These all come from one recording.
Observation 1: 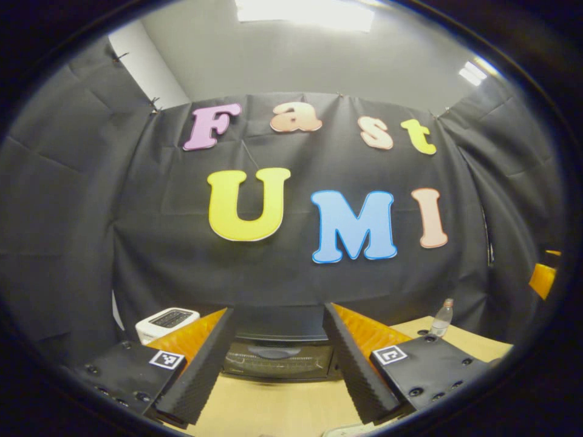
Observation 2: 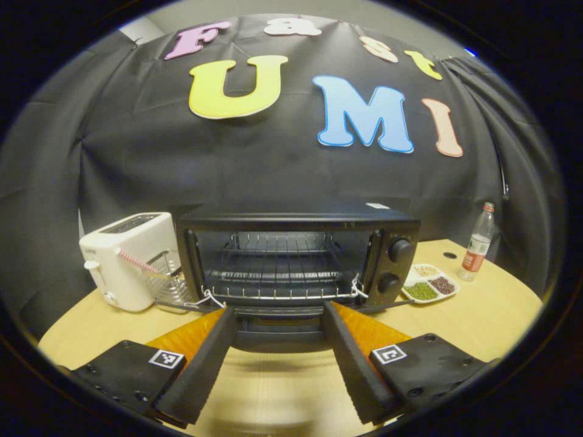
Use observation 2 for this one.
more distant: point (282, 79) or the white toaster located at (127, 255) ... point (282, 79)
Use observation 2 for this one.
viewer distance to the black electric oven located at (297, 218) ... 0.25 m
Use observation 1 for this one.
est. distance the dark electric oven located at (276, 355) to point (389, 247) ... 0.64 m
